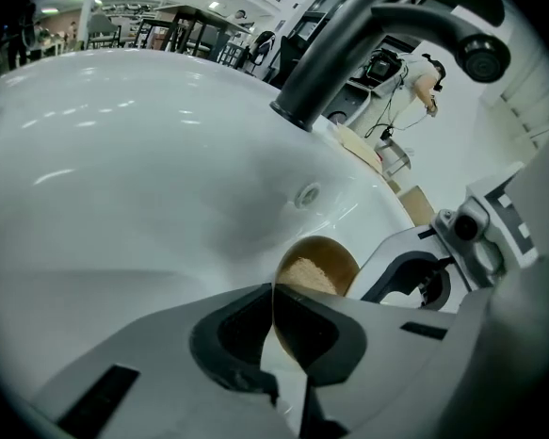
Prompt: Straight-line distance, the surface at column 276, row 130 to the surface at column 377, row 206 in centimetres?
Response: 21.8

Prompt: Straight-line distance, the surface at column 326, row 154 to the surface at column 400, row 158 in centimetres?
Response: 198.5

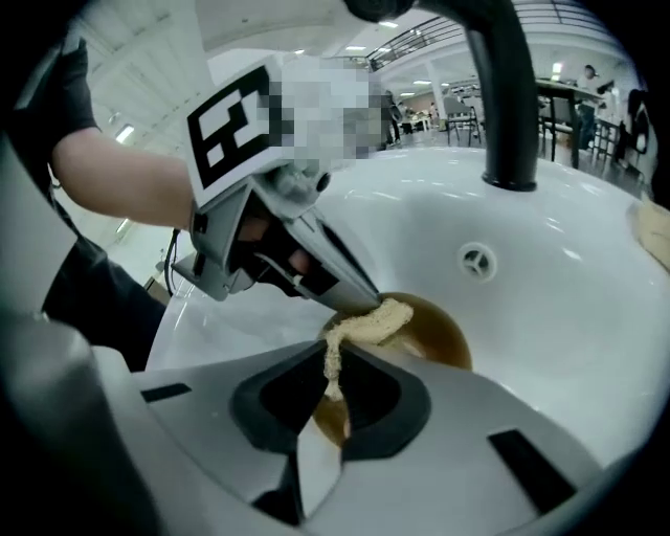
Prompt: Straight-line distance, the surface at column 483, row 261 to the surface at column 306, row 358 in centimetres?
Response: 11.8

Prompt: Straight-line distance, the surface at column 314, row 360 to the surface at column 475, row 278 in centimetres?
Response: 11.1

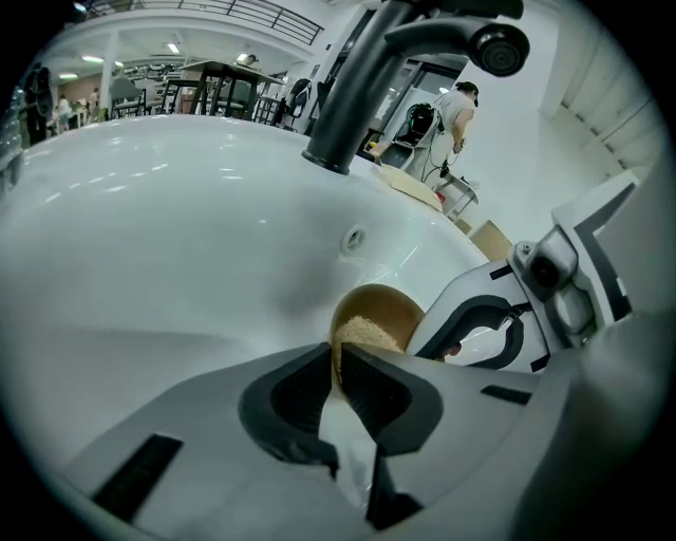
Prompt: Straight-line distance, the surface at column 437, row 180 to the surface at column 429, row 199 in centimetres?
Response: 132.8

Prompt: Straight-line distance, the surface at column 342, row 129 to the surface at column 363, row 218 in centimetres?
Response: 7.4

